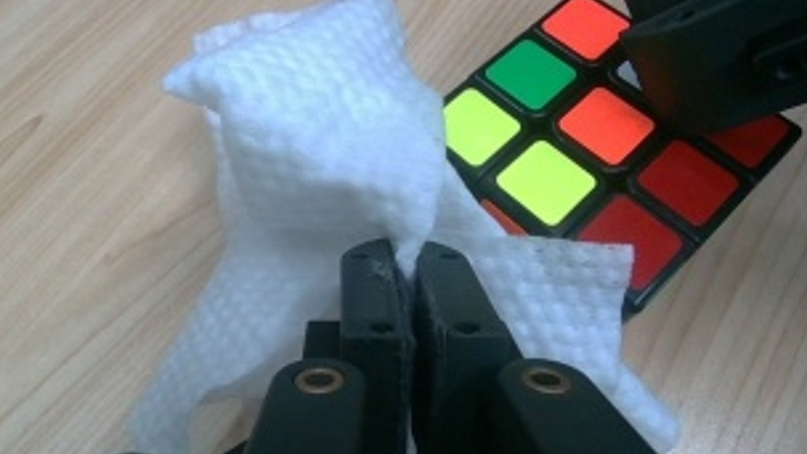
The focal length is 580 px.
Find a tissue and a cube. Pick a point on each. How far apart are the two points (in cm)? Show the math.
Tissue: at (327, 165), depth: about 8.3 cm
Cube: at (593, 152), depth: about 11.2 cm
Offset in the image plane: about 5.1 cm
Depth offset = 11.2 - 8.3 = 2.9 cm
Distance = sqrt(offset in the image plane^2 + depth offset^2) = sqrt(5.1^2 + 2.9^2) = 5.9 cm
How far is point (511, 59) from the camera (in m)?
0.119
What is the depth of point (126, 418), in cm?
15.1
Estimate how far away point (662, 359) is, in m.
0.152
